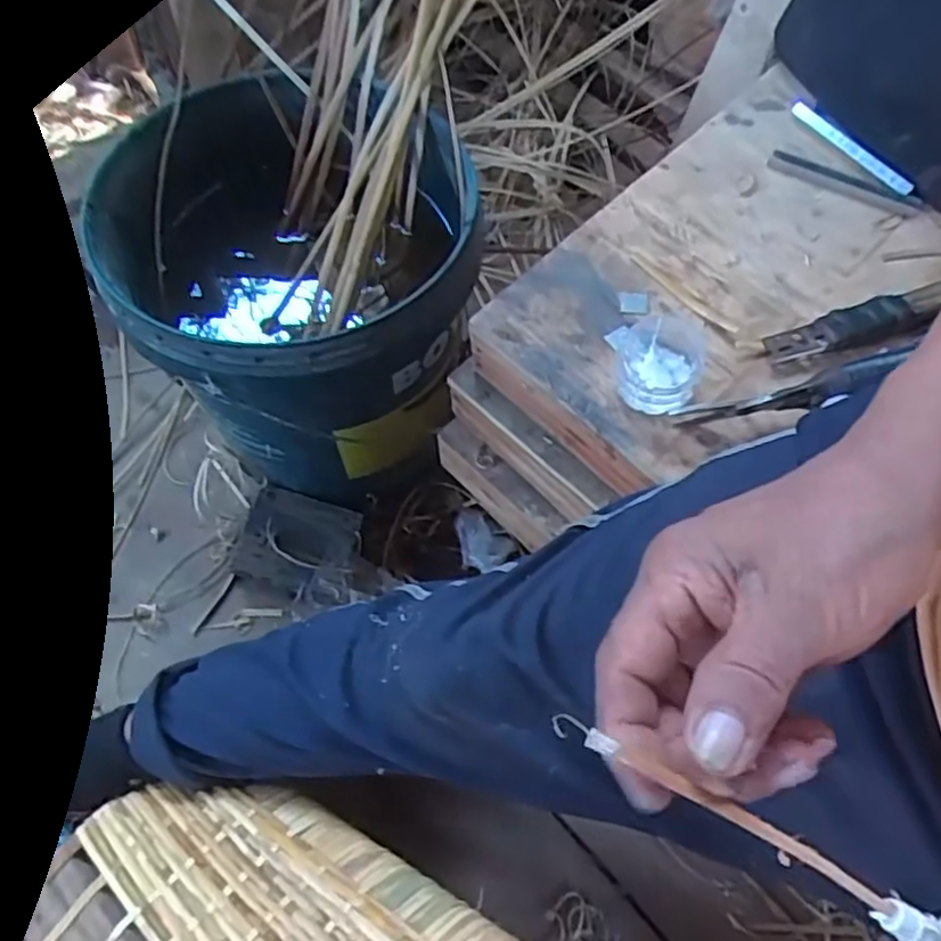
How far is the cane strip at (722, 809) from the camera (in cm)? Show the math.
Edge pixels: (589, 735), (892, 907)
Real size ~ 9.7 cm
Size in pixels = sqrt((892 - 589)**2 + (907 - 735)**2) = 348 px
Focal length ~ 740 px
Depth = focal length * real size / size in pixels = 740 * 9.7 / 348 = 20.6 cm
